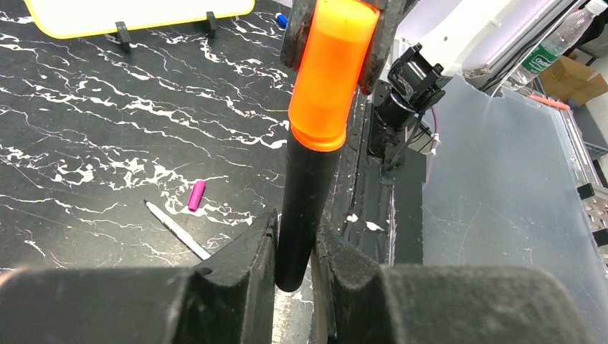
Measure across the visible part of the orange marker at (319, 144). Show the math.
Physical size ≈ 1.5 cm
Edges: (289, 137), (339, 150)
Size in pixels = √((339 - 289)² + (150 - 137)²) = 52 px
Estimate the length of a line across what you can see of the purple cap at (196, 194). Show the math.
Physical size ≈ 4.1 cm
Edges: (191, 211), (201, 181)
Size in pixels = √((201 - 191)² + (211 - 181)²) = 32 px
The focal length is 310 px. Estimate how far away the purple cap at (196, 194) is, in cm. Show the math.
Distance from the camera = focal length · physical size / size in pixels = 310 · 4.1 / 32 = 39.7 cm
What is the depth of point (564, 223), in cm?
59.8
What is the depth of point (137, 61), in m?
0.486
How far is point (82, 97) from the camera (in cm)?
42.7
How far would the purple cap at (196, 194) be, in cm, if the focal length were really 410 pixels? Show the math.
Distance from the camera = focal length · physical size / size in pixels = 410 · 4.1 / 32 = 52.5 cm
